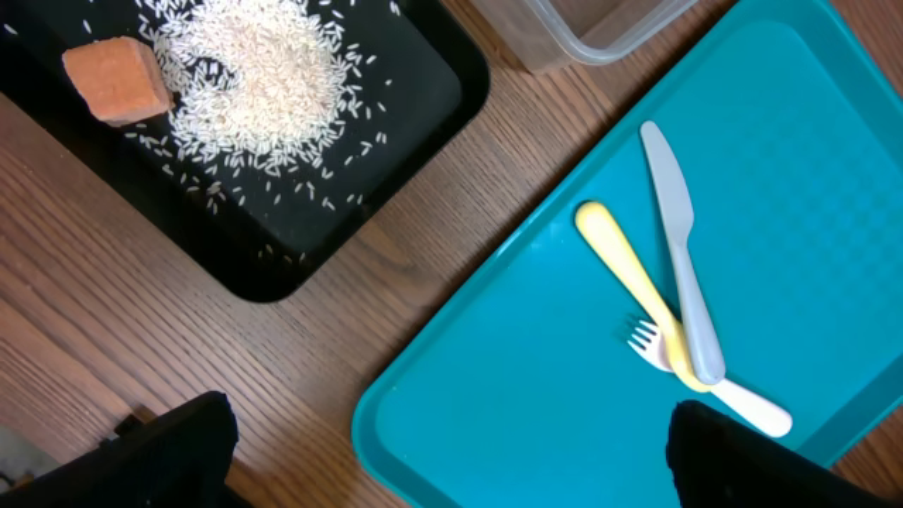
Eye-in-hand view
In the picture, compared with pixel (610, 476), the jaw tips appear higher.
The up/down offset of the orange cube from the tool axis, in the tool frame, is 6 centimeters up.
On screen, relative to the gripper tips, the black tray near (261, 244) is higher.
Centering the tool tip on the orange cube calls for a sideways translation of 18 centimeters to the left.
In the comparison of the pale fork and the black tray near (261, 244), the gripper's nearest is the black tray.
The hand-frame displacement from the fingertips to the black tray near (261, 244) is 12 centimeters to the left, 5 centimeters down and 19 centimeters forward.
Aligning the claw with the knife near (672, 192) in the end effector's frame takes 14 centimeters to the right and 2 centimeters down.
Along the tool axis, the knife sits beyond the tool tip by 21 centimeters.
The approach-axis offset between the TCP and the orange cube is 18 centimeters.
